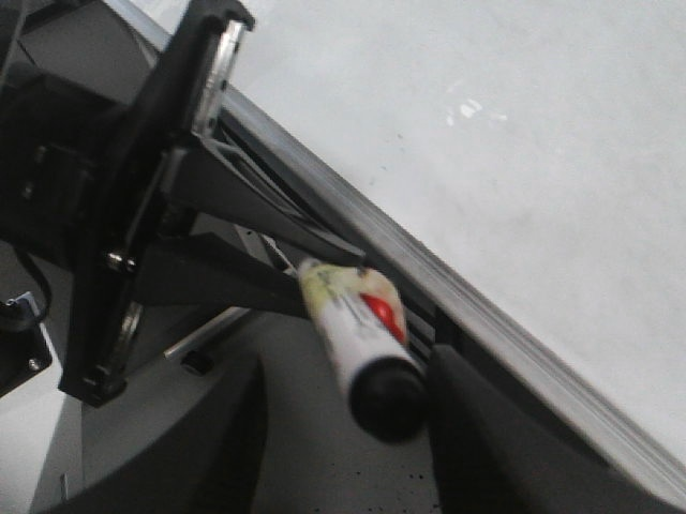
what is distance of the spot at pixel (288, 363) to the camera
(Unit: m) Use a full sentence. The distance from the camera to the spot at pixel (288, 363) is 1.263 m.
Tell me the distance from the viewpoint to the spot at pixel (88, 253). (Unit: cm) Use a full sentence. From where the picture was taken, the spot at pixel (88, 253) is about 18.0 cm away.
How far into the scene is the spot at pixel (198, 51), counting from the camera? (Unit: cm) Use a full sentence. The depth of the spot at pixel (198, 51) is 19.1 cm.
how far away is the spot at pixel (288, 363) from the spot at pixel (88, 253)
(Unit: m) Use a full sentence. In the real scene, the spot at pixel (88, 253) and the spot at pixel (288, 363) are separated by 1.120 m, point to point.
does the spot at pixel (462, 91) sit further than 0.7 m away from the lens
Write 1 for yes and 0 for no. 0
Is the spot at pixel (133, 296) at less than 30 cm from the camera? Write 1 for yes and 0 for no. 1
